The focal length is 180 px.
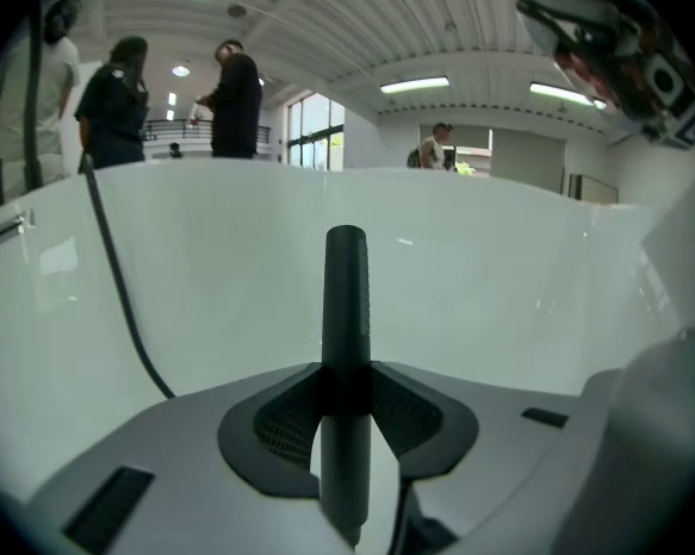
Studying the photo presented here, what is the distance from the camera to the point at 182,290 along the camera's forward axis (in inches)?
10.00

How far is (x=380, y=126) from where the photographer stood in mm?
3925

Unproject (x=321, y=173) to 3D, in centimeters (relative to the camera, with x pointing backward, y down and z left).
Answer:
(-48.9, -31.1, 7.7)

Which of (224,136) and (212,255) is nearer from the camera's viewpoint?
(212,255)

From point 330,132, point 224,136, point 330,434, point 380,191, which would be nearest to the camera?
point 330,434

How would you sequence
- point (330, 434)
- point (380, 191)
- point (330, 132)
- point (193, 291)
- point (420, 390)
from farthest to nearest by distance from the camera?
point (330, 132), point (380, 191), point (193, 291), point (330, 434), point (420, 390)

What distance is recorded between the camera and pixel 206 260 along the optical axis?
0.287 meters

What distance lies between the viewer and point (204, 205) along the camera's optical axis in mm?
266

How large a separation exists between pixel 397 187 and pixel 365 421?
0.465 m

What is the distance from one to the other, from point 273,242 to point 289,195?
0.419ft

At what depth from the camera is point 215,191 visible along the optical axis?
27.7 cm

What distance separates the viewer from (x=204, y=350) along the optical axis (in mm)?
306

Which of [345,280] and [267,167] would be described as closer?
[345,280]

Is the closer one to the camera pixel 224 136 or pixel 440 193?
pixel 440 193

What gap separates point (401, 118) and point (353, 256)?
5463 millimetres

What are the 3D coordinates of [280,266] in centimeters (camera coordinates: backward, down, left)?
(-43.4, -2.9, 16.7)

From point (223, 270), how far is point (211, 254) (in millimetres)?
41

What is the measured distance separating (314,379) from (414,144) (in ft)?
17.000

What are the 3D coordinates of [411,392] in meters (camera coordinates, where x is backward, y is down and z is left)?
(-0.063, 0.046, -0.026)

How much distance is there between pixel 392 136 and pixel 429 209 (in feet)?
16.492

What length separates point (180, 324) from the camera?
25.7 cm

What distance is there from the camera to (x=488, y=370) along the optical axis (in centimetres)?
37.1

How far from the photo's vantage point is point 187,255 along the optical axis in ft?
0.836
